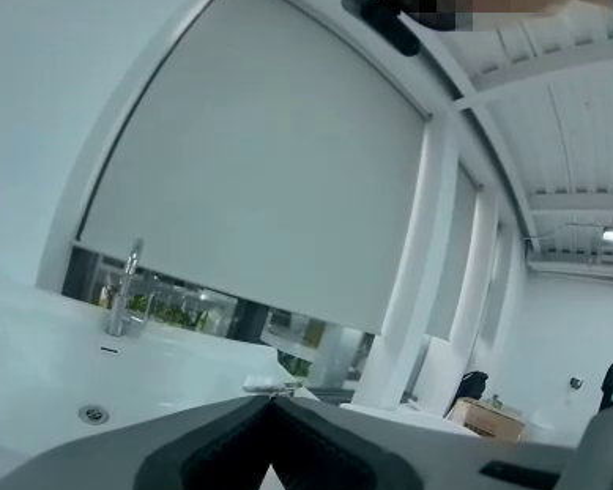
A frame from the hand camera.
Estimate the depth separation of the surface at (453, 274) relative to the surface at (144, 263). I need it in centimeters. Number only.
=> 118.4
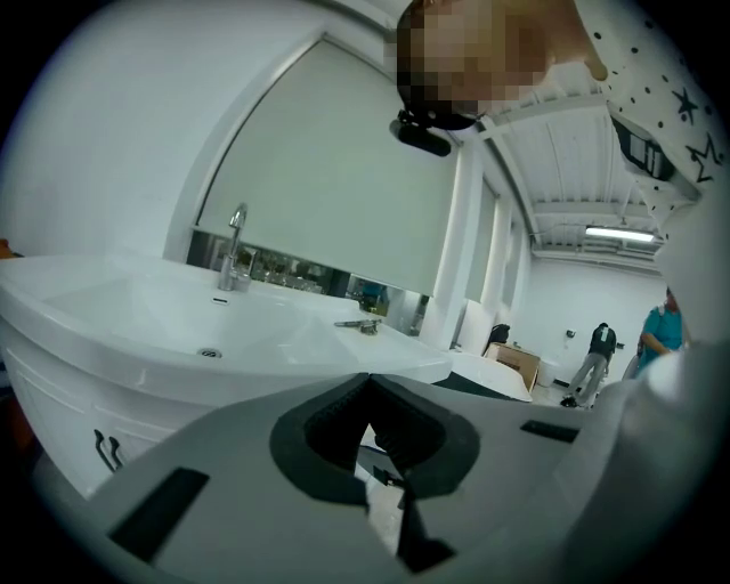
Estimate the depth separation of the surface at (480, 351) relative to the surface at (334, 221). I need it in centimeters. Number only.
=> 91.8
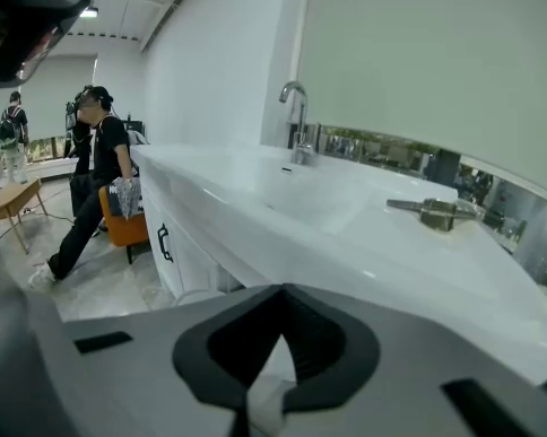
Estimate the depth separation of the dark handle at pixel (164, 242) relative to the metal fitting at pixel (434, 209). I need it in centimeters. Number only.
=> 28.5
